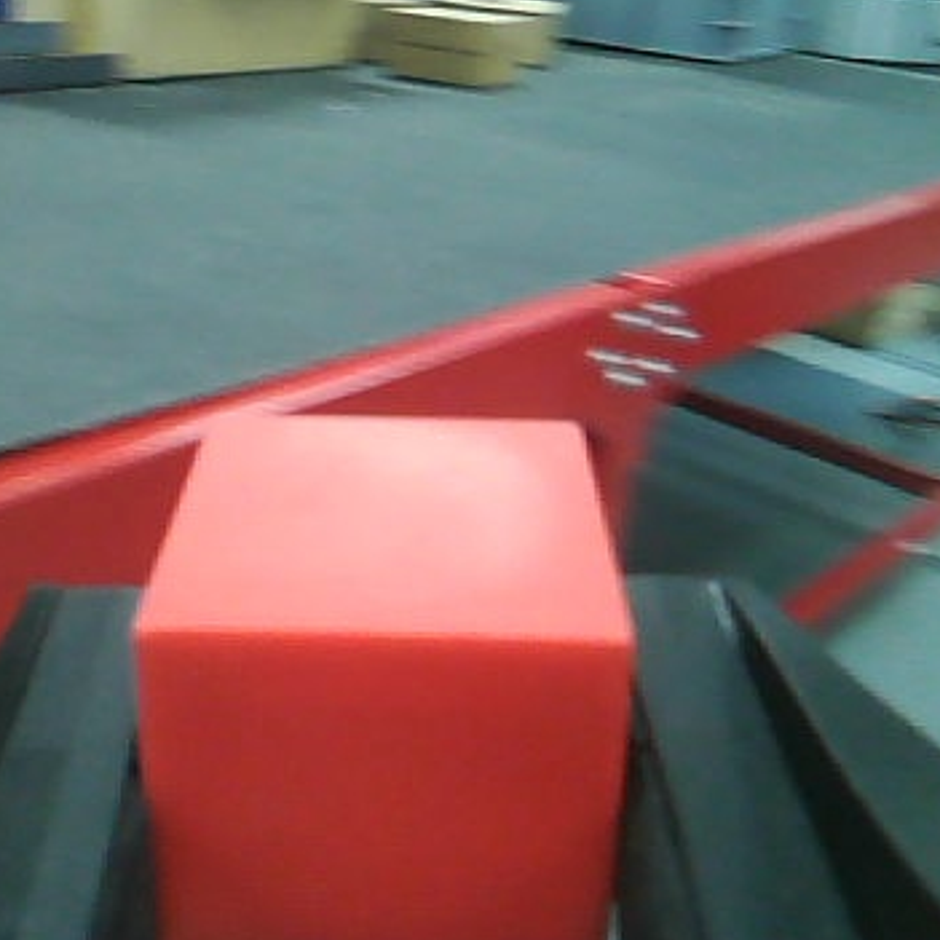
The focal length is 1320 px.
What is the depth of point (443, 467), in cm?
11.0
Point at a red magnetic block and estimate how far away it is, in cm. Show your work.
Location: (384, 628)
Edge pixels: (140, 707), (628, 707)
Span in the image = 628 - 140 = 488 px
Real span: about 3.4 cm
Distance = focal length * real span / span in the image = 1320 * 3.4 / 488 = 9.2 cm
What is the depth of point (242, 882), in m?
0.10
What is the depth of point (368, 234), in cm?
107.5
